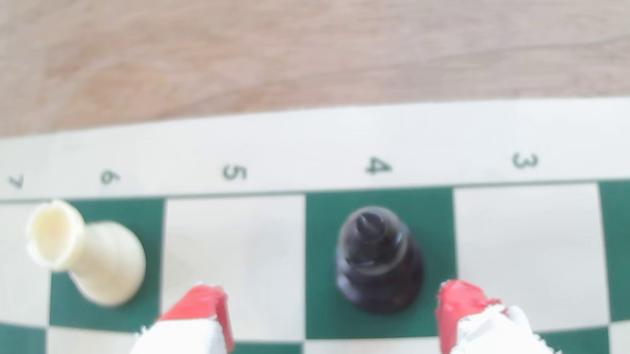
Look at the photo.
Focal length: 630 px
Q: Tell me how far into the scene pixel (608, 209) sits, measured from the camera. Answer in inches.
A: 5.7in.
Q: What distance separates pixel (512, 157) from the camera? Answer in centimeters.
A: It's about 15.3cm away.
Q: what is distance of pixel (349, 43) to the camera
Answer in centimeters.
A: The depth is 17.2cm.
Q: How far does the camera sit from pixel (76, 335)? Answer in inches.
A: Roughly 6.0in from the viewpoint.
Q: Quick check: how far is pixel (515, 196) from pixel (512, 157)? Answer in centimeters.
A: Somewhere around 1.1cm.
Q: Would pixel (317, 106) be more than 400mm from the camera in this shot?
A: no
